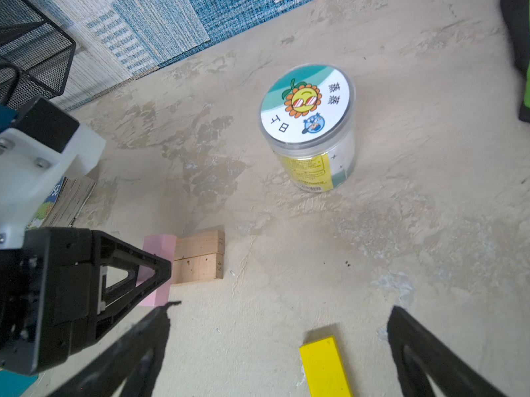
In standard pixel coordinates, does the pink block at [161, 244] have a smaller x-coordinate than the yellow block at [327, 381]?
yes
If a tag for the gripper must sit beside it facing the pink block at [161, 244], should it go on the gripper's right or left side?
left
